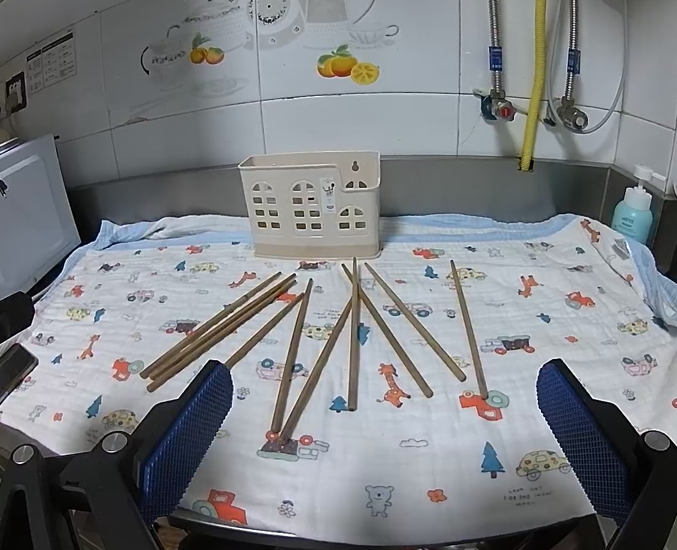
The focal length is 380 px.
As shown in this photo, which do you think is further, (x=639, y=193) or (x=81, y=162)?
(x=81, y=162)

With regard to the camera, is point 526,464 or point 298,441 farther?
point 298,441

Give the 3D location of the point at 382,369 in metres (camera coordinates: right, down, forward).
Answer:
(0.042, 0.092, 0.357)

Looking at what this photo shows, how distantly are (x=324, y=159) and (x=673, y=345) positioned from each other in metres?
0.53

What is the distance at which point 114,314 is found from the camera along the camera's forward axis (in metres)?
0.46

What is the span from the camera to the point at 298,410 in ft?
1.04

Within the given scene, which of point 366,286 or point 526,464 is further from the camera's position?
point 366,286

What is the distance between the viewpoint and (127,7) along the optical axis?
0.48 meters

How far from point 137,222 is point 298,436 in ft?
1.93

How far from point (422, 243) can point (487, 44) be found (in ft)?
1.16

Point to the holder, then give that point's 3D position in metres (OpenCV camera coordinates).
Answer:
(309, 202), at (-0.041, -0.098, 0.506)

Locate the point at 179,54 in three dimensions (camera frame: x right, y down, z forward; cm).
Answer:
(-29.4, -38.1, 53.7)

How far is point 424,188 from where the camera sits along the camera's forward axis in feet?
2.00

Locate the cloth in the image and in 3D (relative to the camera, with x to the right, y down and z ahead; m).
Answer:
(564, 330), at (0.252, 0.066, 0.365)

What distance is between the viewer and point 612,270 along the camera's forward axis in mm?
450

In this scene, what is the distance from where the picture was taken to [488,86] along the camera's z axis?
1.740 ft

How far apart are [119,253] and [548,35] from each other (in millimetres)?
856

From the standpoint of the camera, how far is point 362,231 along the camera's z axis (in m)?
0.52

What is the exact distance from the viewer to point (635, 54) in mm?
413
